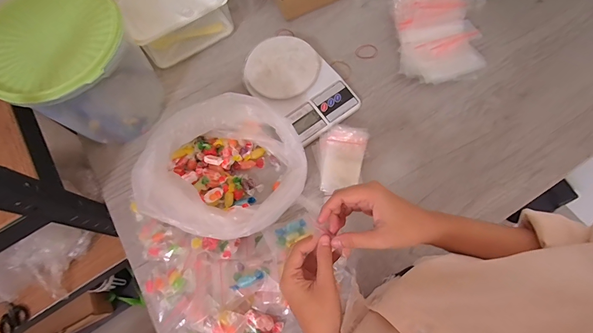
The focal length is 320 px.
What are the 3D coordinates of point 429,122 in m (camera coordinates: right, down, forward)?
(0.233, -0.078, 0.564)

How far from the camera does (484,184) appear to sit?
522 millimetres

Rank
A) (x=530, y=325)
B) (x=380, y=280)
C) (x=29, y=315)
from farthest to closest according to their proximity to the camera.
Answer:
(x=29, y=315) → (x=380, y=280) → (x=530, y=325)

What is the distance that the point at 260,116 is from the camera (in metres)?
0.490

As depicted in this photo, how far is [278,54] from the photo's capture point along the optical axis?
594 mm

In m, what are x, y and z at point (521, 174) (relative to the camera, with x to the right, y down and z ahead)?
(0.368, 0.013, 0.524)

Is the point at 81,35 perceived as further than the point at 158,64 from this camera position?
No

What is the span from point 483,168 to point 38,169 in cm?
70.9

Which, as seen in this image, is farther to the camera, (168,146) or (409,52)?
(409,52)

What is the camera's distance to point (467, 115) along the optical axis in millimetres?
562

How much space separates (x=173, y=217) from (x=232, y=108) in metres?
0.176

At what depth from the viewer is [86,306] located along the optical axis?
104.5cm

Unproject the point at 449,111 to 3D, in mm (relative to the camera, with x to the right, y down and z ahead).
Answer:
(272, -98, 571)

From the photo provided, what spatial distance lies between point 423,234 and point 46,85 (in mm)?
509

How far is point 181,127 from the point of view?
428 millimetres

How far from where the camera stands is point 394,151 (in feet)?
1.816

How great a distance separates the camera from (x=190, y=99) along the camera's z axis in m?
0.632

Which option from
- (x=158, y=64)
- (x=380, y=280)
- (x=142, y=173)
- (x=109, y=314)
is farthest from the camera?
(x=109, y=314)

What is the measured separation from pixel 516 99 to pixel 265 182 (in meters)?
0.461

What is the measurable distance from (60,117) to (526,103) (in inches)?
32.20

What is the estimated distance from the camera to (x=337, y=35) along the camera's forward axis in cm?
64.2

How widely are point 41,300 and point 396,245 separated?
89.2 centimetres

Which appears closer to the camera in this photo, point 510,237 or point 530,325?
point 530,325
